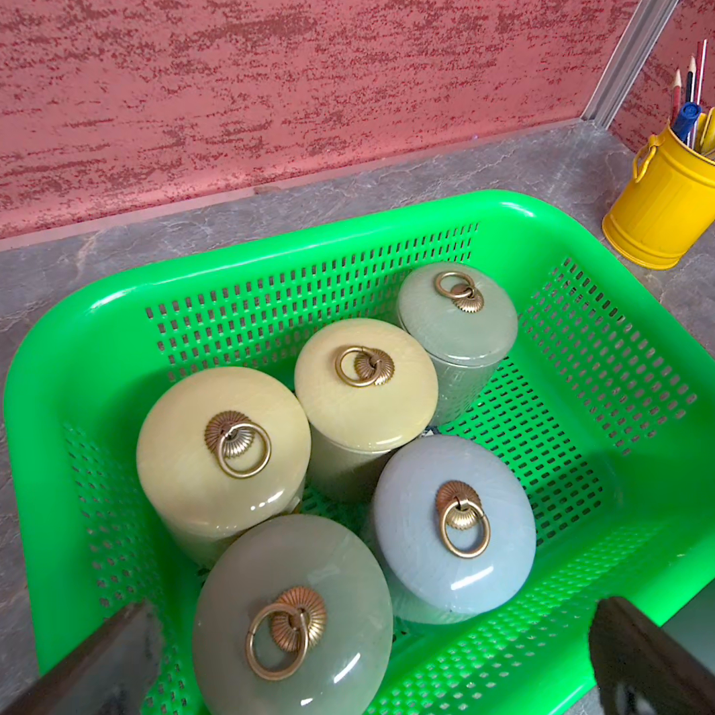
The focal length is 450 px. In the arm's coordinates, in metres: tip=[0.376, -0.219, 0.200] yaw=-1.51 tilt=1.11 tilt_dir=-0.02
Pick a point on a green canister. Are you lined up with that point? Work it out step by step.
Green canister: pixel (291, 691)
Where the gripper would land if lowered straight down: (331, 667)
Offset right in the image: about -0.014 m
Offset up in the image: about -0.007 m
Image right, in the arm's axes = (cos(yaw), sin(yaw)) = (cos(-1.51), sin(-1.51)) = (0.061, -0.998)
Image up, in the arm's axes = (-sin(yaw), cos(yaw)) = (0.998, 0.061)
Move = offset right * image right + offset up * image up = -0.014 * (0.061, -0.998) + (-0.007) * (0.998, 0.061) = (-0.008, 0.014) m
Goal = tip + move = (0.376, -0.219) + (-0.008, 0.014) = (0.368, -0.205) m
Length of the move = sqrt((-0.008)^2 + 0.014^2) = 0.016 m
Lined up (within 0.02 m)? 0.016 < 0.02, so yes
